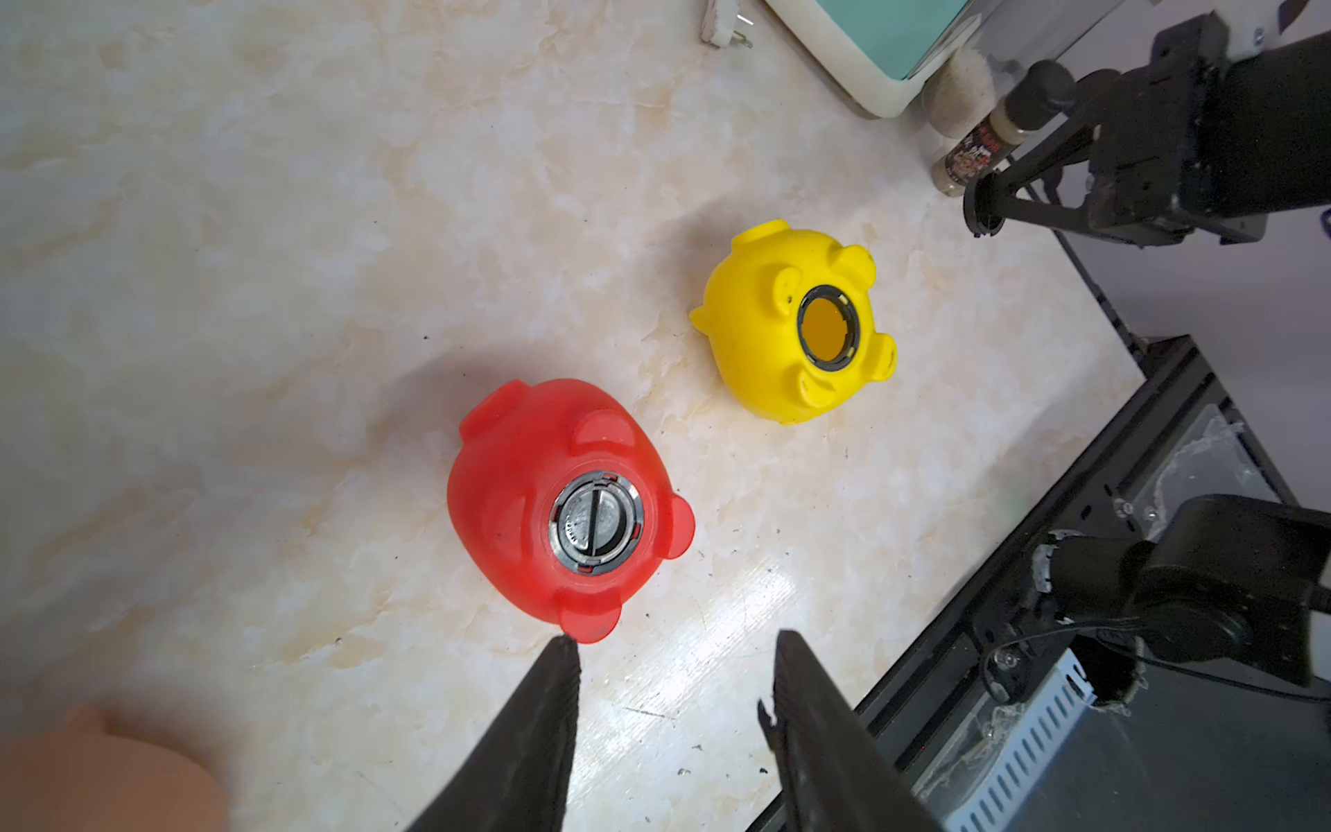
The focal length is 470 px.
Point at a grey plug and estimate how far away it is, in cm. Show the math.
Position in the image: (593, 530)
Endpoints: (551, 519), (642, 527)
Span in pixels = √((642 - 551)² + (527 - 519)²) = 91 px
Actual span ≈ 4.2 cm
Depth = focal length × actual span / span in pixels = 470 × 4.2 / 91 = 21.7 cm
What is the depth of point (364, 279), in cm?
29.4
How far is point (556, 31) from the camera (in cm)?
36.5
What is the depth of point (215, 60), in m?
0.295
